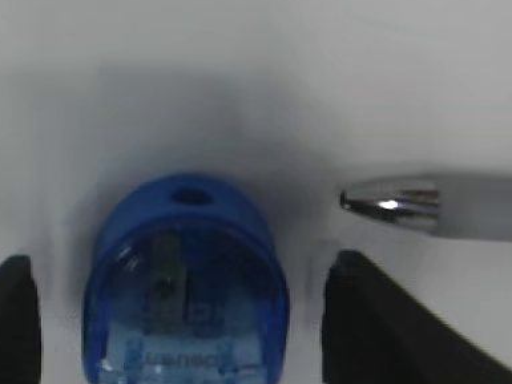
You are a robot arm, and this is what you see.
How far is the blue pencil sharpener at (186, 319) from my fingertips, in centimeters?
1.0cm.

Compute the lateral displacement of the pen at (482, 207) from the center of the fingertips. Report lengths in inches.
Right 2.2in.

